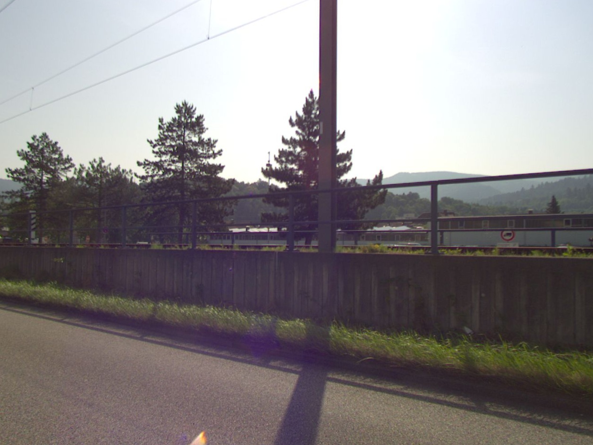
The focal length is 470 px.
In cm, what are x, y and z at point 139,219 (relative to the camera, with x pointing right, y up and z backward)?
(-1442, 27, -4191)

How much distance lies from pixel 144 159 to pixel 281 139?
11340mm

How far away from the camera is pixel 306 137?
2979 centimetres

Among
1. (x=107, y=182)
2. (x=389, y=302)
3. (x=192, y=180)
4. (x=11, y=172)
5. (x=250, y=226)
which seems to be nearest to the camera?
(x=389, y=302)

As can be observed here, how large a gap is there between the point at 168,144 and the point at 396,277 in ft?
107

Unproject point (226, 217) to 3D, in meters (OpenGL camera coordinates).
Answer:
(-5.35, 0.37, -35.45)

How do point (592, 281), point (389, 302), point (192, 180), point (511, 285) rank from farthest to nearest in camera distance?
1. point (192, 180)
2. point (389, 302)
3. point (511, 285)
4. point (592, 281)

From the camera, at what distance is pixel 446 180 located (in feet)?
21.7

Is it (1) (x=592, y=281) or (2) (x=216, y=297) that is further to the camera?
(2) (x=216, y=297)

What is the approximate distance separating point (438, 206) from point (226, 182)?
31.1 meters

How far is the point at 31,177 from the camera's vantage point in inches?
1873

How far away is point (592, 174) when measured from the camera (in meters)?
5.85

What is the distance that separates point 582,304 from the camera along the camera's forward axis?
18.8 feet

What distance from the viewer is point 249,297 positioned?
8.26 metres

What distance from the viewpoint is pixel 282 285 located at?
7.87m

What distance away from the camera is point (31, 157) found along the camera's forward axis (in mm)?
45871

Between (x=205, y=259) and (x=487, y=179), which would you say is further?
(x=205, y=259)

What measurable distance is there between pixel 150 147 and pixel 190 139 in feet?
10.4

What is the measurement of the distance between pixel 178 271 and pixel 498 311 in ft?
18.9

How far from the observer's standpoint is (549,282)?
19.3ft

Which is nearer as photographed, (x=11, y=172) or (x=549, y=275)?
(x=549, y=275)

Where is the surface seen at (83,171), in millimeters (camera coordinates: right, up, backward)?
(-19784, 4619, -41739)

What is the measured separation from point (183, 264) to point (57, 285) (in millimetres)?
4745
